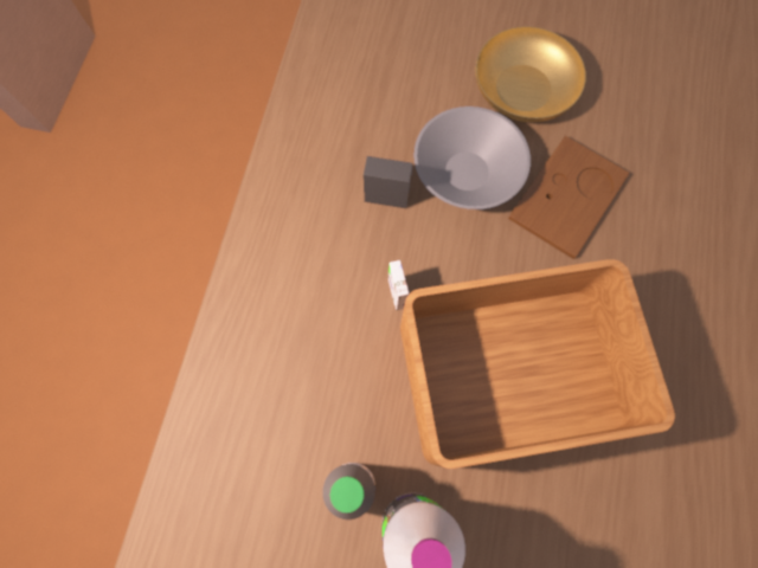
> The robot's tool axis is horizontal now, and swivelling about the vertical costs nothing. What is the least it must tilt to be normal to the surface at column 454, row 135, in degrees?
47°
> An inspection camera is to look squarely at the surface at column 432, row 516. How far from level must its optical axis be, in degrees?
28°
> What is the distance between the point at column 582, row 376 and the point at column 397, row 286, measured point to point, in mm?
249 mm
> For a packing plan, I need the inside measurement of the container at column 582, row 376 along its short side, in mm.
167 mm
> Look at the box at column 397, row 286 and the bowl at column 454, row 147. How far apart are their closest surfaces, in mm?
105 mm
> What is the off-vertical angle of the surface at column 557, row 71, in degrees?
60°
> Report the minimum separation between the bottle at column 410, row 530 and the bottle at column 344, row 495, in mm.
19 mm
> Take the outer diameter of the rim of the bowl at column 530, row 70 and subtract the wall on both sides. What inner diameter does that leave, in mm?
147 mm
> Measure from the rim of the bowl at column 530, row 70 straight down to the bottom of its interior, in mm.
36 mm
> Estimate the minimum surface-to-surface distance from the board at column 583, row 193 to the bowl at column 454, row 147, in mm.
28 mm
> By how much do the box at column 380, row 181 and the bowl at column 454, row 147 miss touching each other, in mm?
10 mm
